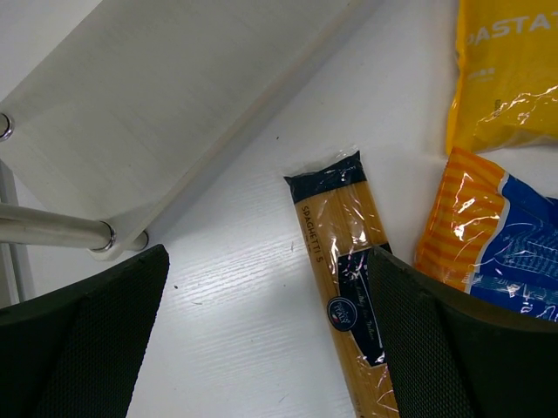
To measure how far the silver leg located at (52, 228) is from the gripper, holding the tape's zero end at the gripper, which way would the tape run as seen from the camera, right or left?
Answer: Left.
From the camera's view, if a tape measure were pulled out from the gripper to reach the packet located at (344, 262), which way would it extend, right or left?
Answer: Right.
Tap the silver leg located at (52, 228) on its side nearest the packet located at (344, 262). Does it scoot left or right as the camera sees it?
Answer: Left.
